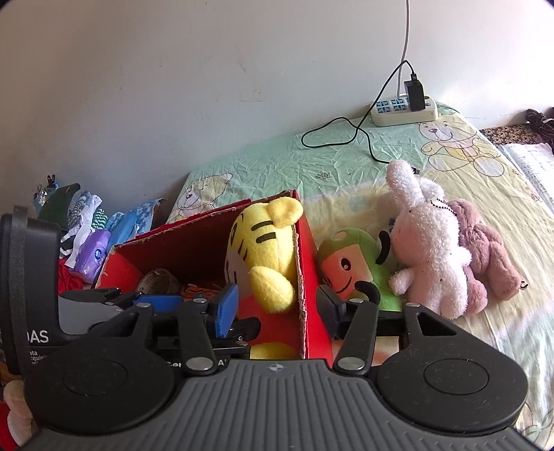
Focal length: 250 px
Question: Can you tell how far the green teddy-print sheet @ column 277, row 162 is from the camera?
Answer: Its depth is about 59.5 centimetres.

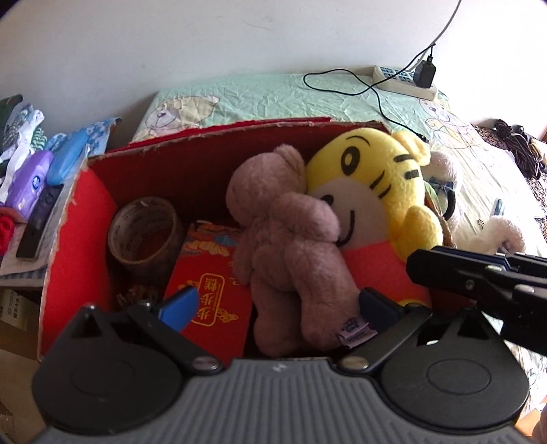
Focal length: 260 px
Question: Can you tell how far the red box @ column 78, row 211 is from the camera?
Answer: Its depth is about 17.1 centimetres.

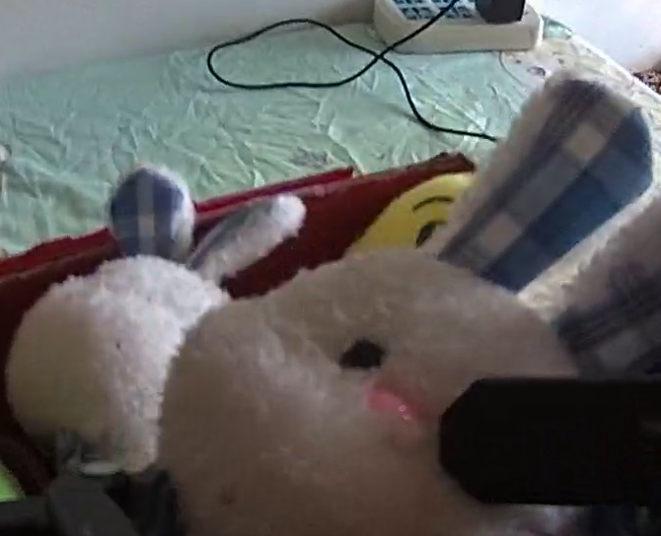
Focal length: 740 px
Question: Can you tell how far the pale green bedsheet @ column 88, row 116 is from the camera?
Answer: Its depth is about 57.1 centimetres.

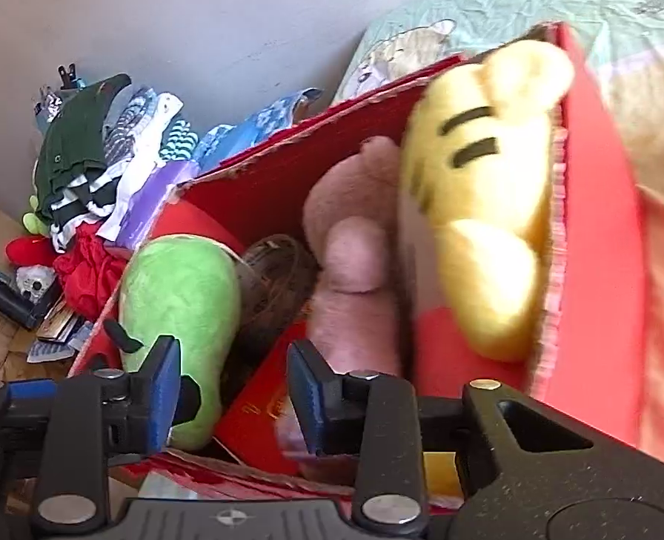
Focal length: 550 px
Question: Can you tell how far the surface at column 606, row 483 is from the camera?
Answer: Its depth is about 6.3 centimetres.

